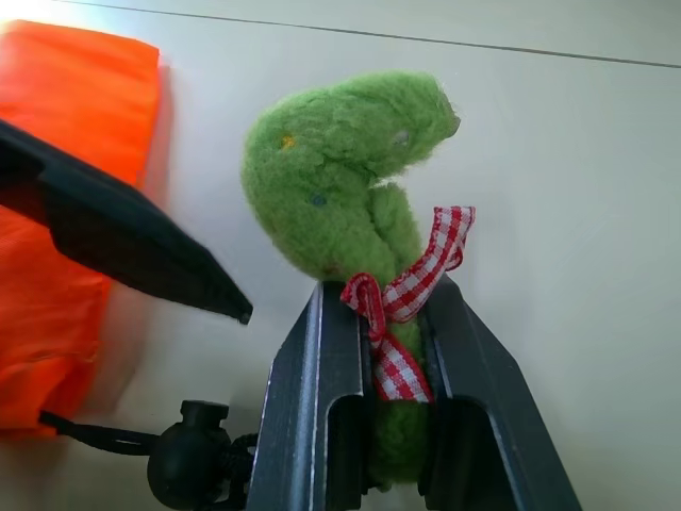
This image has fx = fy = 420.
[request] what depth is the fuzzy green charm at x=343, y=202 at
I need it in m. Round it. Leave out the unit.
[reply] 0.08
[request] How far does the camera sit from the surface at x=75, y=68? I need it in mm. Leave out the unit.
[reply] 185
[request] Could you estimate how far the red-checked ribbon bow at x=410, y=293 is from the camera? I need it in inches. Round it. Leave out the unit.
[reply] 3
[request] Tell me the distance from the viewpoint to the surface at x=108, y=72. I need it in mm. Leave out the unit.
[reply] 191
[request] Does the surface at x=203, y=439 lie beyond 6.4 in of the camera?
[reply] no
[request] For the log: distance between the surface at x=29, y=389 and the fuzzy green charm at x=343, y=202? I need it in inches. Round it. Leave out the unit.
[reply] 4
